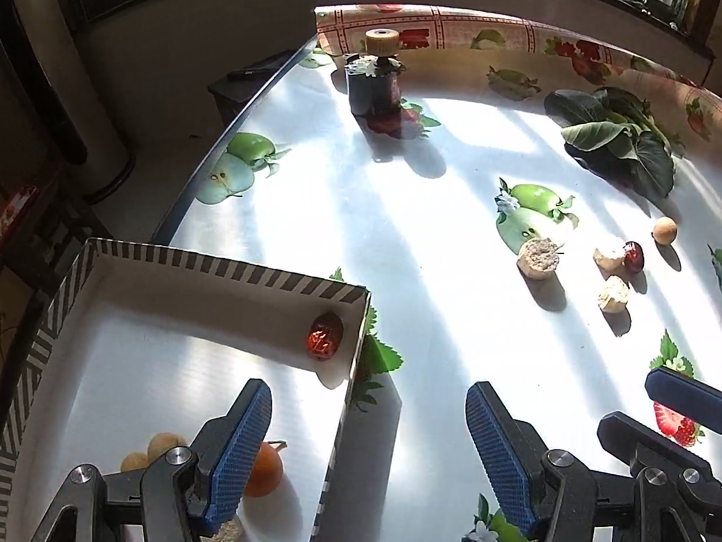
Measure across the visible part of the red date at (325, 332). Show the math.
Real size ≈ 2.9 cm
Edges: (315, 357), (335, 313)
Size in the image = √((335 − 315)² + (357 − 313)²) = 48 px
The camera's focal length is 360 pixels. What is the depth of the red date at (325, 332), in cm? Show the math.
Distance = focal length × real size / size in the image = 360 × 2.9 / 48 = 21.8 cm
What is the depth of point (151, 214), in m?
1.324
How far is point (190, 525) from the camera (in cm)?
5.7
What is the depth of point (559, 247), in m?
0.255
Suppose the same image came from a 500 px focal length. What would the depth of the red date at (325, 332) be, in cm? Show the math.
Distance = focal length × real size / size in the image = 500 × 2.9 / 48 = 30.2 cm
